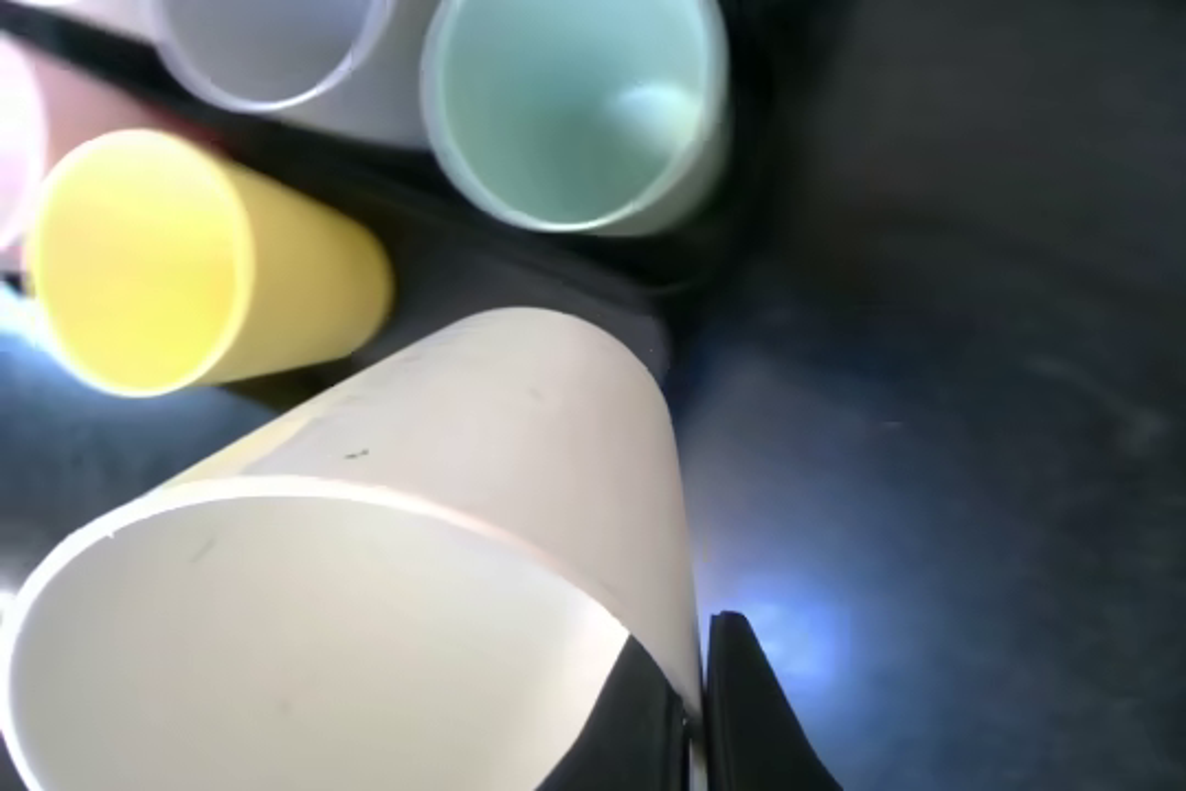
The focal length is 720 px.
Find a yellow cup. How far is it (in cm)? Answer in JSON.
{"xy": [211, 282], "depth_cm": 22.8}
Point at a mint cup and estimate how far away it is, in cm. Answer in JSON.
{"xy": [567, 58], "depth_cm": 19.7}
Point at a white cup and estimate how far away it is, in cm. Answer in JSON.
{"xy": [310, 62], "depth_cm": 21.0}
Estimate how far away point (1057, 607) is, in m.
0.241
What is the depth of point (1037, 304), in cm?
23.6
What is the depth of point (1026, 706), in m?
0.245
